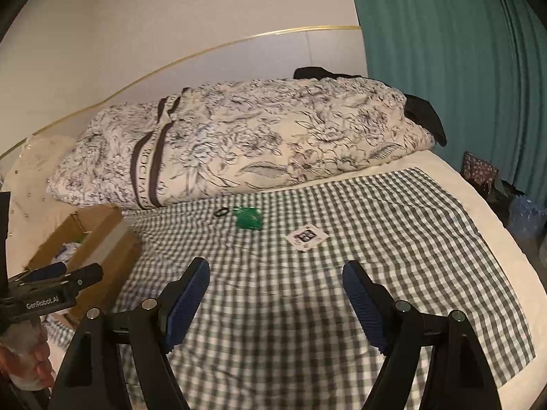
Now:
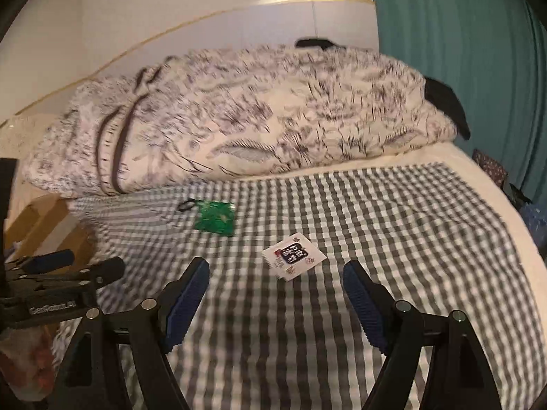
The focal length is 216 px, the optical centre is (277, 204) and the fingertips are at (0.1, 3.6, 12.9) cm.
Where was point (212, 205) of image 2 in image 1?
[244, 210]
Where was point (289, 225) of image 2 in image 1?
[302, 219]
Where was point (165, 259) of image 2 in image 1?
[212, 251]
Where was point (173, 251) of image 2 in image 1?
[217, 244]
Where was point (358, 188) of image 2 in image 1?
[349, 192]
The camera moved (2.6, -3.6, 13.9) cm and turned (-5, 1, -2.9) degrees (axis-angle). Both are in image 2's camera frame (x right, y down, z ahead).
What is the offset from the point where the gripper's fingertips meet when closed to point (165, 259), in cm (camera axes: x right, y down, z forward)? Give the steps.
In image 1: (212, 251)
Lens distortion: too large to triangulate
Depth ~ 29.4 cm
Right of the camera ~ -17.2 cm
Down from the camera ~ 8.6 cm
Offset = (right, down, depth) - fingertips = (-17.2, 8.6, 29.4) - (0.1, 3.6, 12.9) = (-17.3, 5.0, 16.5) cm
Between the fingers? no
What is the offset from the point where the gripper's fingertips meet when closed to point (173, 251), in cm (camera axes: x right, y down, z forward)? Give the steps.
In image 1: (217, 244)
Lens distortion: too large to triangulate
Depth ~ 30.6 cm
Right of the camera ~ -16.4 cm
Down from the camera ~ 7.5 cm
Offset = (right, down, depth) - fingertips = (-16.4, 7.5, 30.6) - (0.1, 3.6, 12.9) = (-16.5, 3.9, 17.7) cm
Between the fingers? no
